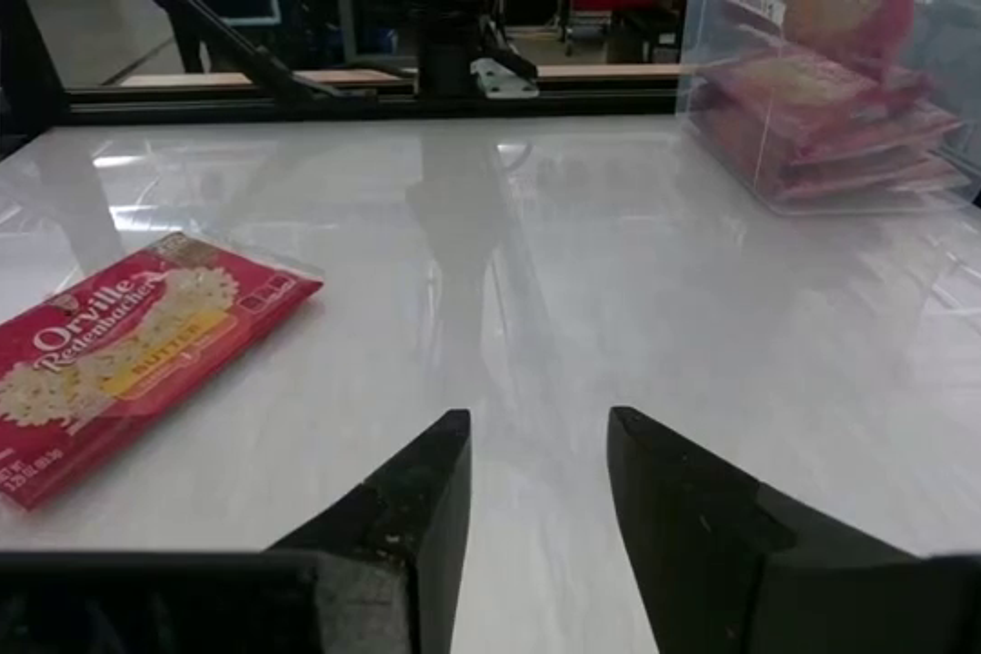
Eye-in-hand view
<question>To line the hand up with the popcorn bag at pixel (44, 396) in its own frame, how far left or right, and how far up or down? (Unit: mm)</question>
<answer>Left: 186 millimetres, down: 52 millimetres.</answer>
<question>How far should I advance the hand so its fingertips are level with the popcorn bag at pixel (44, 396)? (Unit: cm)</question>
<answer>11.3 centimetres.</answer>
